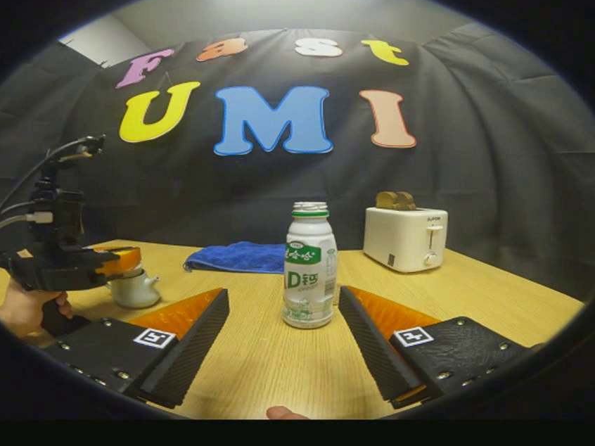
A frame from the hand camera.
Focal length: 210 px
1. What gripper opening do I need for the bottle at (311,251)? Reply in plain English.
Looks like 5.9 centimeters.
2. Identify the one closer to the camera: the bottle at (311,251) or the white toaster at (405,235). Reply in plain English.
The closer one is the bottle.
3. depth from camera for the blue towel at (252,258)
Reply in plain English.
48.2 centimeters.
